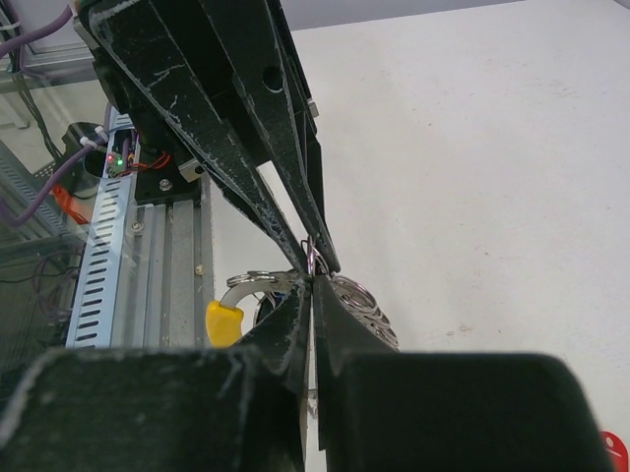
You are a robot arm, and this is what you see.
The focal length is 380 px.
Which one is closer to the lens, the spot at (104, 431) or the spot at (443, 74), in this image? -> spot at (104, 431)
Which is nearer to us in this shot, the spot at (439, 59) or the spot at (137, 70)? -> spot at (137, 70)
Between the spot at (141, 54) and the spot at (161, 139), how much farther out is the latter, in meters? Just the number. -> 0.308
